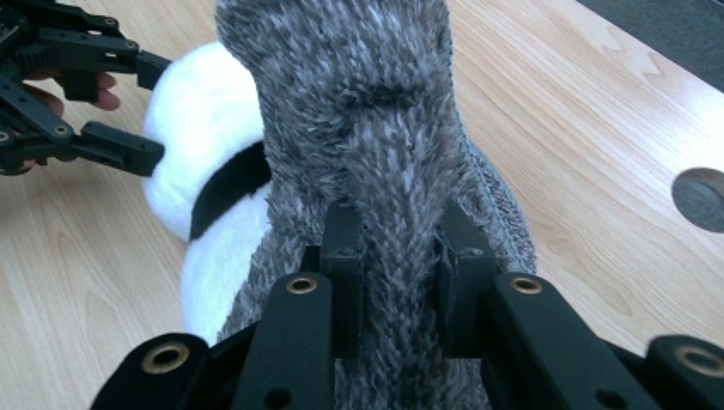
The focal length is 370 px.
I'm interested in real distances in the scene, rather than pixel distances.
- Measure pixel x=210, y=57 to pixel x=255, y=168, straight line.
- Approximately 85 mm
- how far pixel x=584, y=53 from pixel x=548, y=125
- Approximately 82 mm
- Pixel x=195, y=176 from pixel x=31, y=105, distance?
- Approximately 84 mm
